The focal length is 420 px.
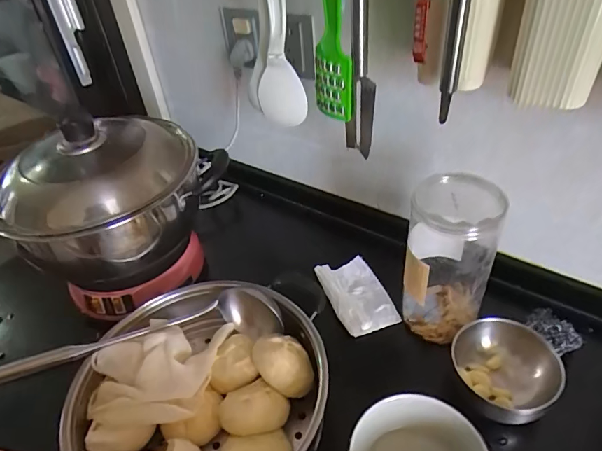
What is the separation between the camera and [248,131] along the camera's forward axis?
0.74 m

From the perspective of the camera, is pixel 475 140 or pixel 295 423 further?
pixel 475 140

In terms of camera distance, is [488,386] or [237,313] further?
[237,313]

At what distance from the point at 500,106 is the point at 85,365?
22.43 inches

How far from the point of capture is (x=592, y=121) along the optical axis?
1.452 feet

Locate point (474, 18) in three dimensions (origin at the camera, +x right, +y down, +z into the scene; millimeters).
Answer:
(162, -193, 394)

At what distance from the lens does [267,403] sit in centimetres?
45.7

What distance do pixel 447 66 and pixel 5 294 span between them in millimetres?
1692

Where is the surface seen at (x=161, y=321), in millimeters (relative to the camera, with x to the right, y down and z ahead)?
(-176, 121, 533)

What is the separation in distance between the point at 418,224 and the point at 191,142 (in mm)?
352

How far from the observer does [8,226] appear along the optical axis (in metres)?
0.50

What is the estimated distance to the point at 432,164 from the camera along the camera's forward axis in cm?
59.8

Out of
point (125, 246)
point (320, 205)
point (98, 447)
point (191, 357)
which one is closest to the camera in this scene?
point (98, 447)

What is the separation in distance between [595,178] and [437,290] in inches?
9.29

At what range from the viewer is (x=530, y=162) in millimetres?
503

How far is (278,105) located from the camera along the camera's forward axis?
2.042ft

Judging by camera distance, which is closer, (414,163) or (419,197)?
(419,197)

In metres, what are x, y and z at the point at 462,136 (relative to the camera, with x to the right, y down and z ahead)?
(0.208, -0.115, 0.544)

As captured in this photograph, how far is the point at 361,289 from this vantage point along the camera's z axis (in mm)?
626

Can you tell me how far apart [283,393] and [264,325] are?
96 millimetres

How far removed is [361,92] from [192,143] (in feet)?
0.89

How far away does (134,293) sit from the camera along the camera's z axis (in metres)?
0.60

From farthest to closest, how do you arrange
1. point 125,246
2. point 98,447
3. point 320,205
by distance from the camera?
point 320,205 → point 125,246 → point 98,447
